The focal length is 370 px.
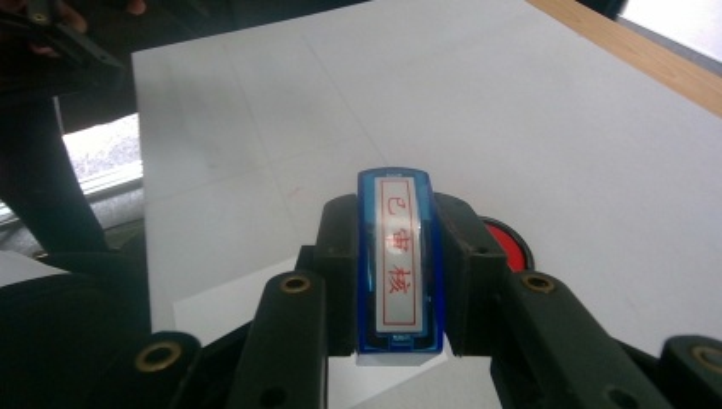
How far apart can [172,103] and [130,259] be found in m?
0.167

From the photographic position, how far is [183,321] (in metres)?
0.240

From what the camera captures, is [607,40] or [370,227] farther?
[607,40]

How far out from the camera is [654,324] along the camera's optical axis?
225 mm

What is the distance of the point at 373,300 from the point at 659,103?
410 millimetres

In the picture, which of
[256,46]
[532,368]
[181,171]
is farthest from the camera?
[256,46]

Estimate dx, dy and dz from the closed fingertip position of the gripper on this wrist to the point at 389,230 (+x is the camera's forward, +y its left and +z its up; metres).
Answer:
(-0.023, 0.002, 0.000)

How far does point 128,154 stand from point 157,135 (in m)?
1.124

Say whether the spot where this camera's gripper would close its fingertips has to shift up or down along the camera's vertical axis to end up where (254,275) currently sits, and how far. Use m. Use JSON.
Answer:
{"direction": "down", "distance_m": 0.043}

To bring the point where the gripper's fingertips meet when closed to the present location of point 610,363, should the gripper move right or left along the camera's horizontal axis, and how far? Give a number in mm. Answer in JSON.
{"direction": "right", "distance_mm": 26}

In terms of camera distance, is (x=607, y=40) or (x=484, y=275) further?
(x=607, y=40)

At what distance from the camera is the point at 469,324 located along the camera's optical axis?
0.077 m

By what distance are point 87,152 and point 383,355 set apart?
5.156 feet

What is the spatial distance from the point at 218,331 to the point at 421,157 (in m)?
0.207

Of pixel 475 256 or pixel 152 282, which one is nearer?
pixel 475 256

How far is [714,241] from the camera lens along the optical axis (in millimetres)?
259

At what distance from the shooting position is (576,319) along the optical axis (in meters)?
0.060

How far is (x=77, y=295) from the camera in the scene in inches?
10.41

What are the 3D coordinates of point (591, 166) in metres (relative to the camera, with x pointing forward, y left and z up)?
(0.308, -0.194, 0.032)

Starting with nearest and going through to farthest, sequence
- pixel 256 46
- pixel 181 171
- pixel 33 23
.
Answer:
pixel 33 23, pixel 181 171, pixel 256 46

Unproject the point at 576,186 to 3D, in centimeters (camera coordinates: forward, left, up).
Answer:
(29.5, -17.3, 1.4)

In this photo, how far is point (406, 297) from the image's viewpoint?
0.278 feet

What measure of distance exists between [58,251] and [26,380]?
0.925 feet

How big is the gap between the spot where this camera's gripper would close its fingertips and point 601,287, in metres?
0.204

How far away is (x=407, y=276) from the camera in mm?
86

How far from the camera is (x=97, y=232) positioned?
0.451 metres

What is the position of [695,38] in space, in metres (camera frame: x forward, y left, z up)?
(1.500, -1.364, 0.673)
